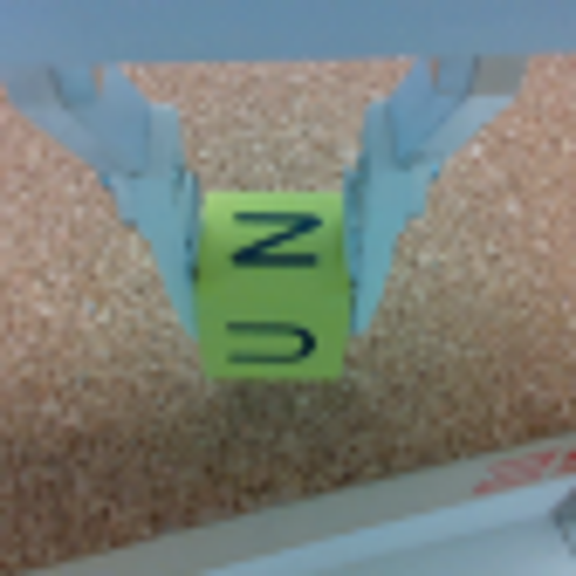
> Which of the table @ (85,414) or the yellow block @ (277,291) is the shorter distance from the camera?
(A) the yellow block
(B) the table
(A) the yellow block
> What is the distance between point (435,435) and point (305,106), measured point to point?
(A) 32.0 centimetres
(B) 15.2 centimetres
(B) 15.2 centimetres
> How far back from the lens is point (305,106)?
(A) 61.1 centimetres
(B) 30.2 centimetres
(B) 30.2 centimetres
> Tell me the distance from the camera to point (469,284).
(A) 24.9 centimetres
(B) 10.8 centimetres
(C) 16.4 centimetres
(D) 7.2 centimetres
(A) 24.9 centimetres
> Point (442,229) is how far from the camera?
(A) 3.6 centimetres
(B) 26.4 centimetres
(C) 13.6 centimetres
(D) 7.0 centimetres
(B) 26.4 centimetres
> I want to know how far point (291,545) is from the camera.
(A) 34.4 centimetres
(B) 23.7 centimetres
(B) 23.7 centimetres
